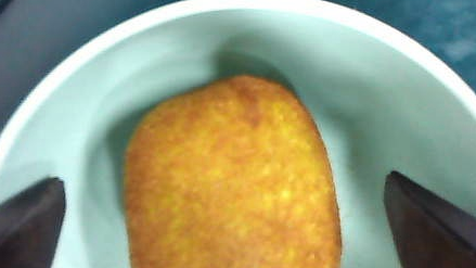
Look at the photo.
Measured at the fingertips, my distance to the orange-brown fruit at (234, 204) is 0.8 cm.
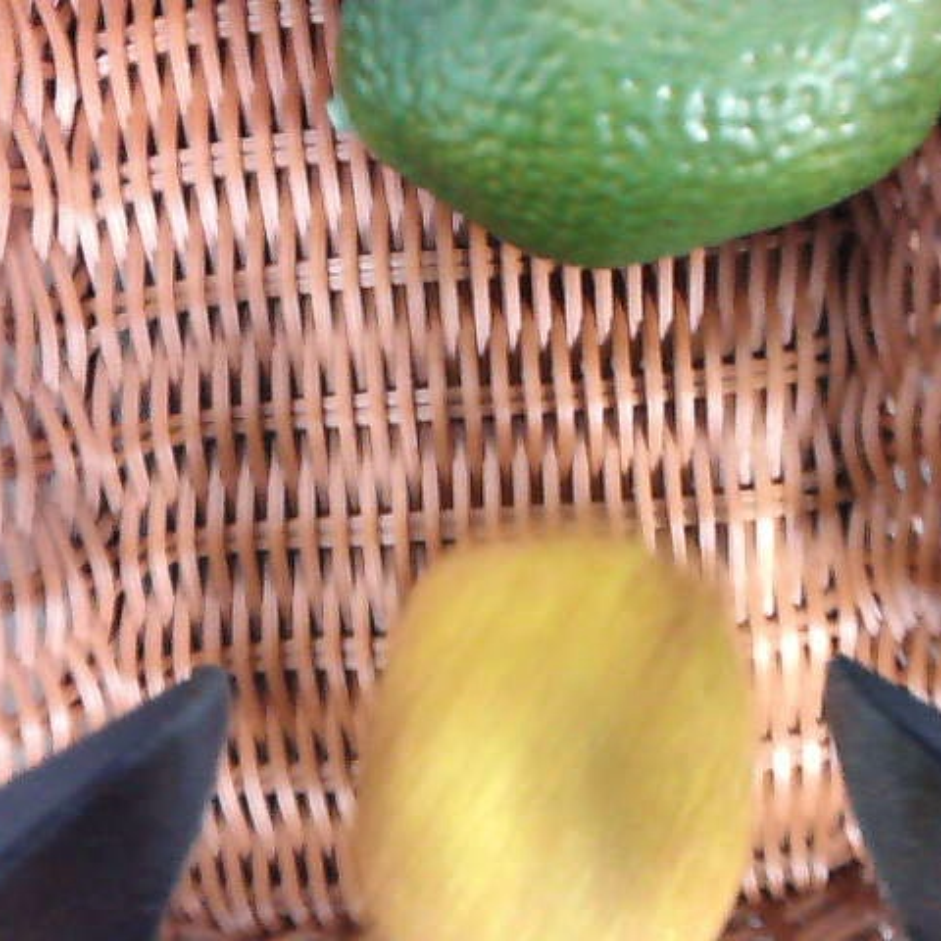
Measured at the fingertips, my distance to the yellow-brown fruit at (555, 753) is 1.2 cm.
